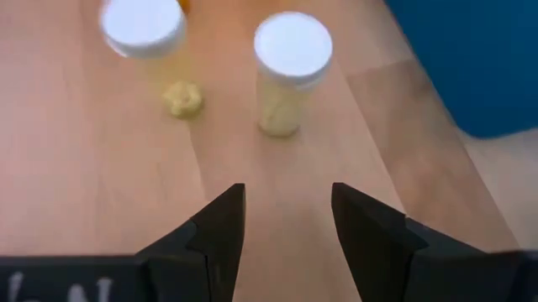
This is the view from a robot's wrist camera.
Work out how much the end effector should move sideways and vertically to point at the small bottle at pixel x=292, y=38. Give it in cm. No need to be exact. Just the number. Use signs: + is right and up.
Answer:
[0, 6]
Robot, how far are your fingertips from the white cap at pixel x=143, y=23 (cm)? No need to be exact. Just the number.
Answer:
8
